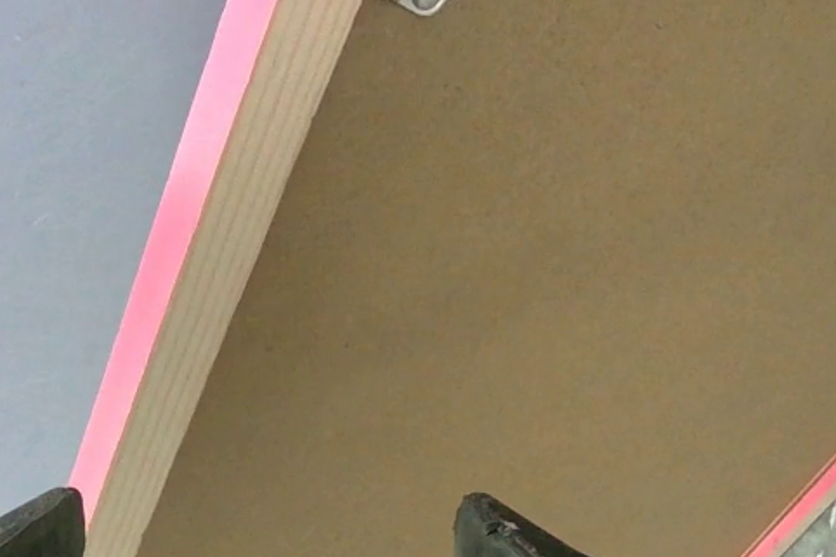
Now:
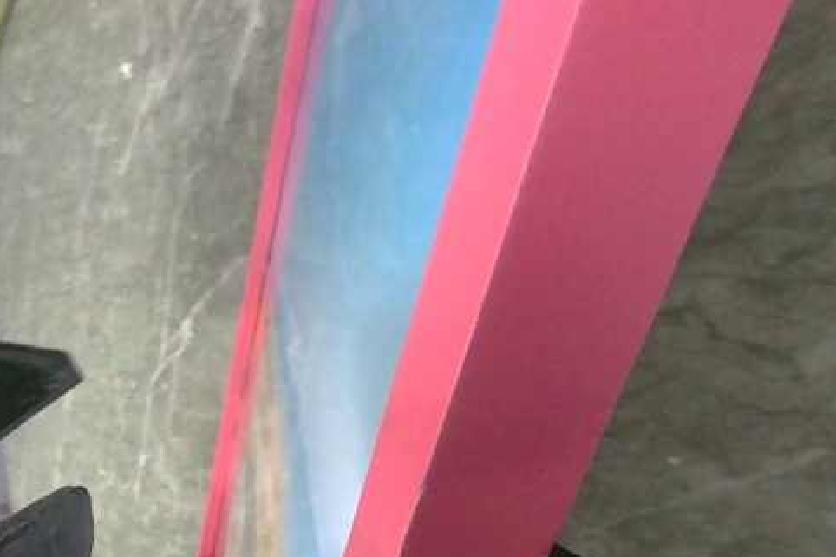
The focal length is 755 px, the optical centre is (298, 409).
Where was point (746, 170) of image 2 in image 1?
out of view
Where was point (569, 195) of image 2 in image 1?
moved
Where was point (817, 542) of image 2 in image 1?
out of view
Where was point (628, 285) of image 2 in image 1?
moved
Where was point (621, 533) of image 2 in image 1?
out of view
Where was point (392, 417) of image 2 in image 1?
moved
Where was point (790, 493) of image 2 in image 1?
out of view
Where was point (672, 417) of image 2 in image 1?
out of view
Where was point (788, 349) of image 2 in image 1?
out of view
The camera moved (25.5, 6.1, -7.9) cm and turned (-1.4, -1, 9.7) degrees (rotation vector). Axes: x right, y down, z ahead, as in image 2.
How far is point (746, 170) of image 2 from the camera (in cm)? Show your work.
In image 1: out of view, so can't triangulate
Estimated depth ≈ 23.6 cm
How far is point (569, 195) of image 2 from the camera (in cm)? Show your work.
In image 1: it moved, so can't triangulate
Estimated depth ≈ 7.5 cm
